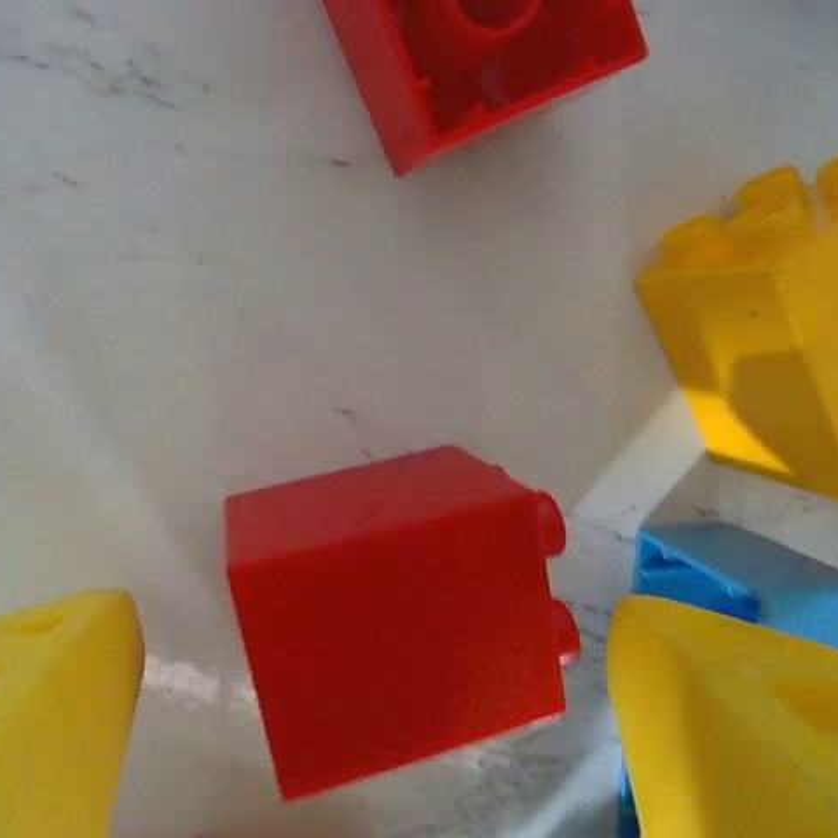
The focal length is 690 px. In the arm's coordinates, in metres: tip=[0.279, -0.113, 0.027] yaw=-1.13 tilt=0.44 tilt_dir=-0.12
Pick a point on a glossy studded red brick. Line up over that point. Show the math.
Glossy studded red brick: at (407, 632)
Where the gripper would land: (374, 629)
Gap right in the image ≈ 0.001 m
Gap up in the image ≈ 0.005 m
Image right, in the arm's axes = (cos(yaw), sin(yaw)) = (cos(-1.13), sin(-1.13)) = (0.427, -0.904)
Image up, in the arm's axes = (-sin(yaw), cos(yaw)) = (0.904, 0.427)
Move = gap right × image right + gap up × image up = 0.001 × (0.427, -0.904) + 0.005 × (0.904, 0.427) = (0.005, 0.001) m
New position = tip + move = (0.279, -0.113) + (0.005, 0.001) = (0.284, -0.112) m
Distance to move = √(0.005² + 0.001²) = 0.005 m
Lined up already (within 0.02 m)? 0.005 < 0.02, so yes
